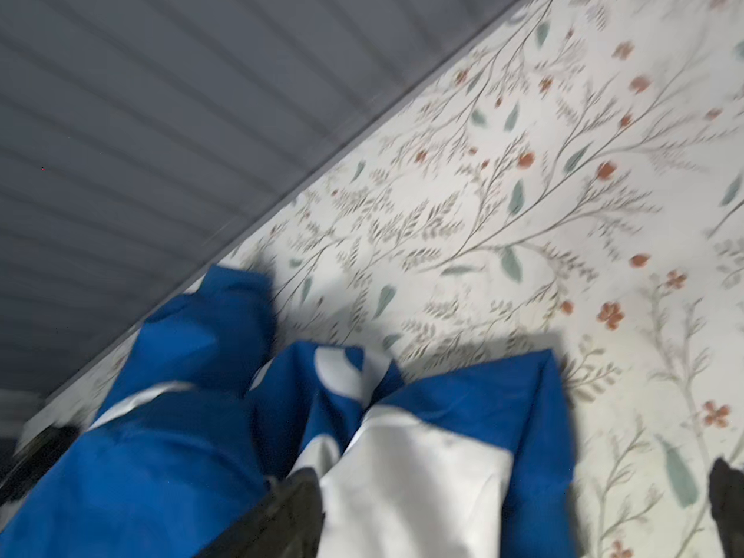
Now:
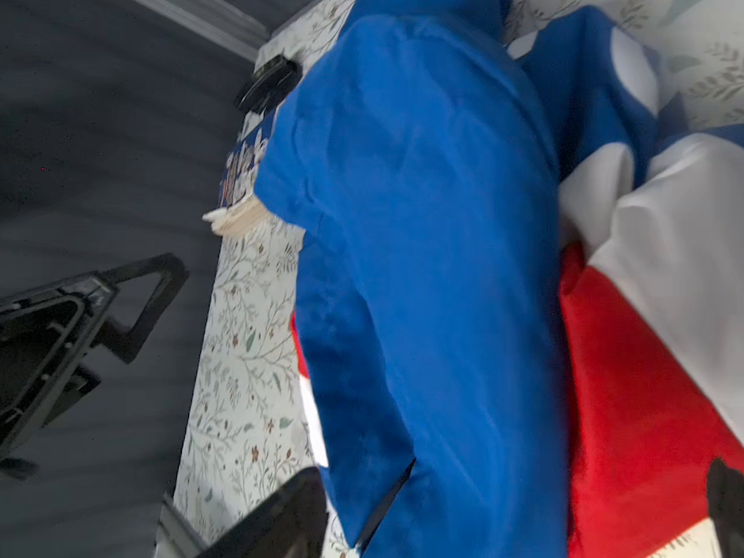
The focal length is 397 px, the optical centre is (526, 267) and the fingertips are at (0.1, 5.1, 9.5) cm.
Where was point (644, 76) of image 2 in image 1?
[346, 374]
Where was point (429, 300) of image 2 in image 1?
out of view
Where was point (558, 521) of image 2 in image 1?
out of view
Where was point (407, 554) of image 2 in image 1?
out of view
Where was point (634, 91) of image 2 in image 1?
[338, 388]
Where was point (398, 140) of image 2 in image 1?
[117, 520]
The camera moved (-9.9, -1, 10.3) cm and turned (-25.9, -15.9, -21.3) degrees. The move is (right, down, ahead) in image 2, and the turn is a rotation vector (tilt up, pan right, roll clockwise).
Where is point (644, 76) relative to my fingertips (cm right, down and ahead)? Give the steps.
Same point in image 1: (346, 374)
Lens distortion: small
Without the rotation = (346, 374) rotated by (25.9, 15.9, 21.3) degrees = (473, 144)
Disparity in x = 473 - 644 = -171 px
Pixels from centre = 473 - 526 = -53 px
Depth = (focal length × move right - pixels from centre × move ahead) / disparity = (397 × (-9.9) - (-53) × 10.3) / (-171) = (-3930.3 - (-545.9)) / (-171) = -3384.4 / (-171) = 19.8 cm
Right of the camera ≈ 5.9 cm
Down from the camera ≈ -8.9 cm
Offset = (right, down, depth) - fingertips = (5.9, -8.9, 19.8) - (0.1, 5.1, 9.5) = (5.8, -14.0, 10.3) cm
Between the fingers? no
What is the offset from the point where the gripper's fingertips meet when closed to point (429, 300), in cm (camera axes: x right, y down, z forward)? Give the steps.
Same point in image 1: out of view, so can't triangulate
Depth ≈ 16.4 cm
Right of the camera = (x - centre x) × depth / focal length = (429 - 526) × 16.4 / 397 = -4.0 cm
Down from the camera = (y - centre y) × depth / focal length = (300 - 267) × 16.4 / 397 = 1.4 cm
Offset = (right, down, depth) - fingertips = (-4.0, 1.4, 16.4) - (0.1, 5.1, 9.5) = (-4.1, -3.7, 6.9) cm
Between the fingers? no
